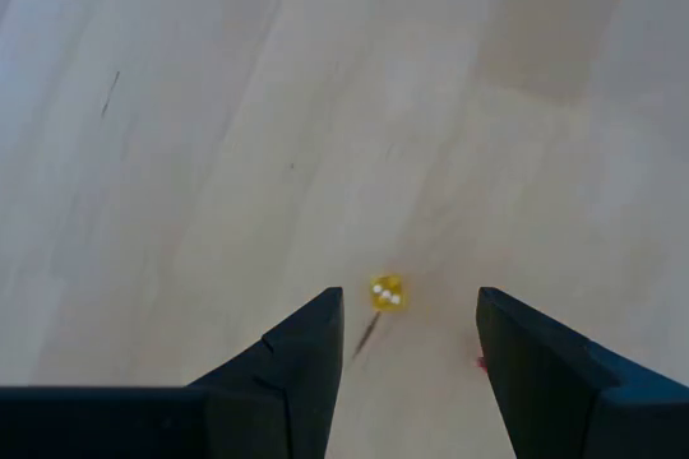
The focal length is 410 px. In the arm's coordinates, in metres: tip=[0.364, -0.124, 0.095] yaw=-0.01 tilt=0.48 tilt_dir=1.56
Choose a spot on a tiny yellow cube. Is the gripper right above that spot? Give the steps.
Tiny yellow cube: pixel (389, 292)
Where the gripper would land: (389, 297)
Gap right in the picture ≈ 0.000 m
Gap up in the picture ≈ 0.003 m
Picture right, in the arm's axes = (cos(yaw), sin(yaw)) = (cos(-0.01), sin(-0.01)) = (1.000, -0.010)
Picture up, in the arm's axes = (-sin(yaw), cos(yaw)) = (0.010, 1.000)
Move = gap right × picture right + gap up × picture up = 0.000 × (1.000, -0.010) + 0.003 × (0.010, 1.000) = (0.000, 0.003) m
New position = tip + move = (0.364, -0.124) + (0.000, 0.003) = (0.364, -0.121) m
Length of the move = √(0.000² + 0.003²) = 0.003 m
Lined up (within 0.02 m)? 0.003 < 0.02, so yes
